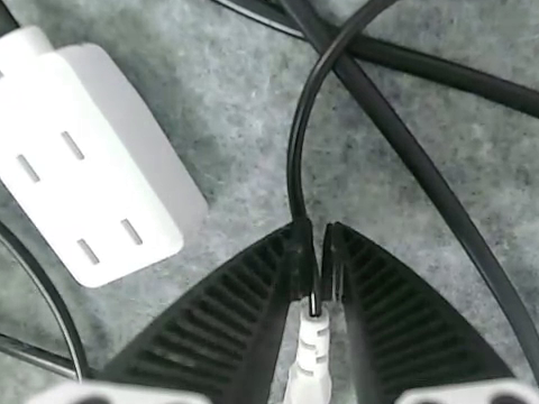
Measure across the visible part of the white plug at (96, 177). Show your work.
True size ≈ 5.8 cm
Endpoints: (3, 37), (153, 262)
Size in pixels = √((153 − 3)² + (262 − 37)²) = 270 px
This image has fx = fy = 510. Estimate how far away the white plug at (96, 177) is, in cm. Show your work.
Depth = focal length × true size / size in pixels = 510 × 5.8 / 270 = 11.0 cm
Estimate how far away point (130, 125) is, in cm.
11.4
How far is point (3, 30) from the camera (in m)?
0.11
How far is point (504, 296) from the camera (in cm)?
12.4
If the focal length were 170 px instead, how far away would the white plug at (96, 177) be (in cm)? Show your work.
Depth = focal length × true size / size in pixels = 170 × 5.8 / 270 = 3.7 cm
